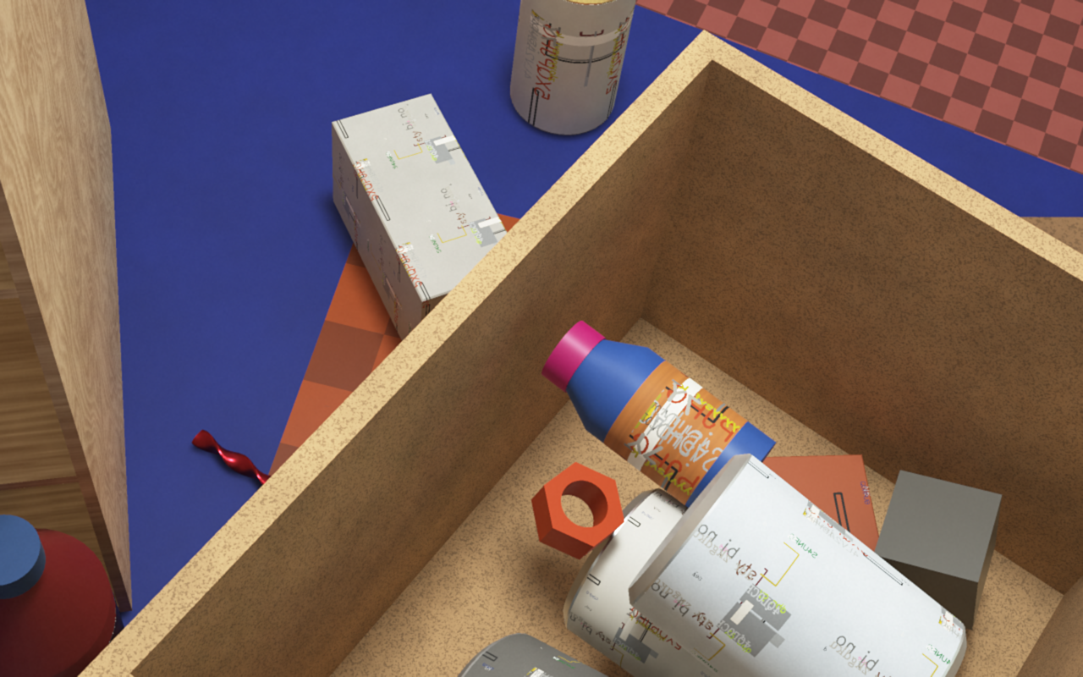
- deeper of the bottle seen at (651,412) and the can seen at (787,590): The bottle
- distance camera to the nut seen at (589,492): 65.9 centimeters
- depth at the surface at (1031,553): 83.0 centimeters
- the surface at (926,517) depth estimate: 76.1 centimeters
